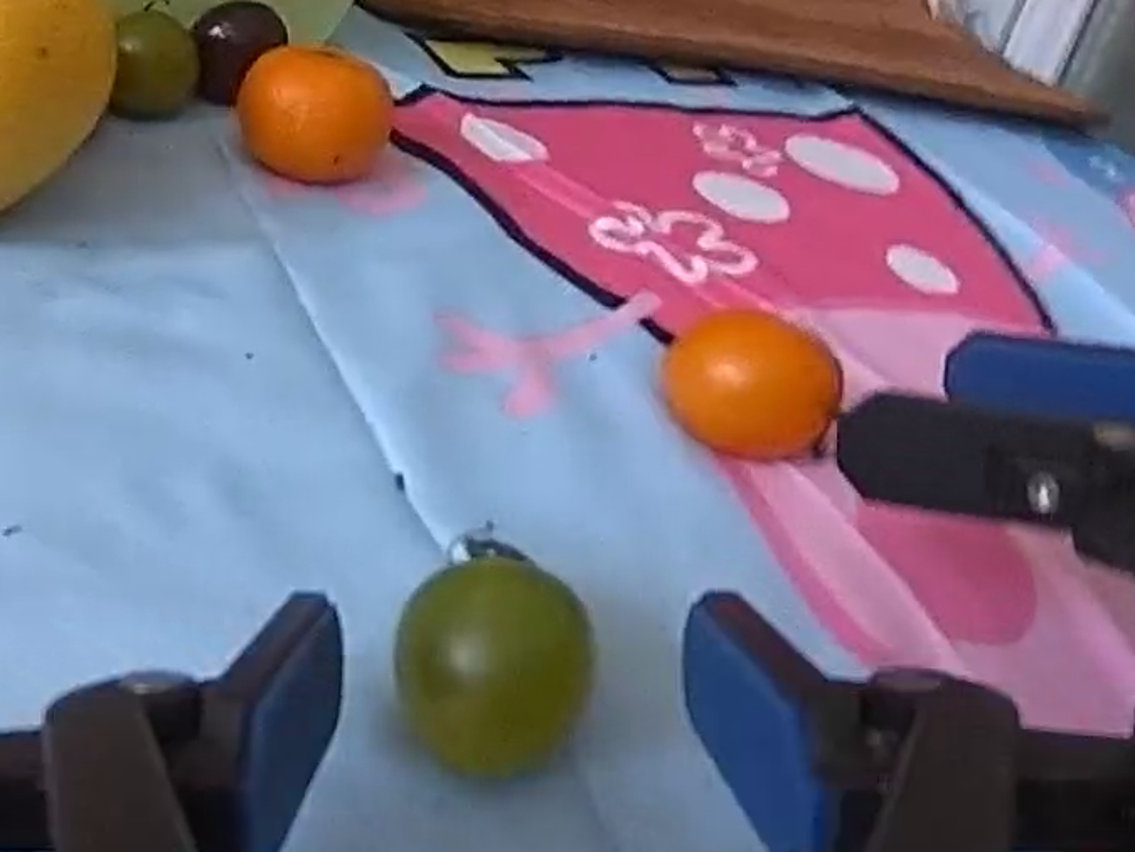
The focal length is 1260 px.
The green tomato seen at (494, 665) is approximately 3 cm in width.
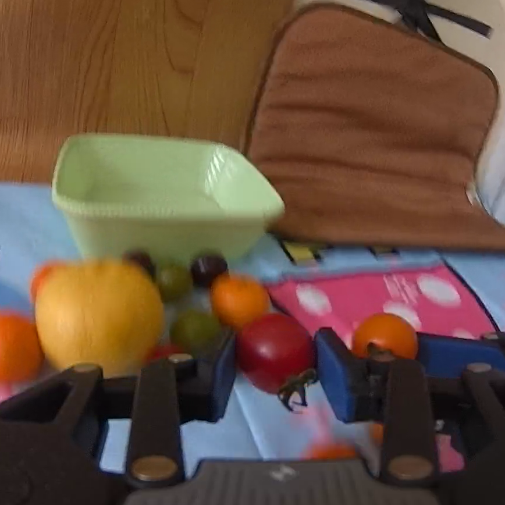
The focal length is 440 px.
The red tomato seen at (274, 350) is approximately 3 cm in width.
